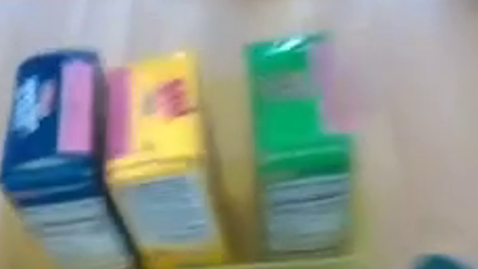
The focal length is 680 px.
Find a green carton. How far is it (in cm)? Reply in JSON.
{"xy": [299, 149], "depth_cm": 28.3}
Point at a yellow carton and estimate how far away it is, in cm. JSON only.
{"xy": [161, 159], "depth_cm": 28.4}
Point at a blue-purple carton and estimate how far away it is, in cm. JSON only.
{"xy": [53, 159], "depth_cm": 28.7}
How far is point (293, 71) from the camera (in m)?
0.305
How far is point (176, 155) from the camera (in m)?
0.284
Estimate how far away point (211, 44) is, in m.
0.499
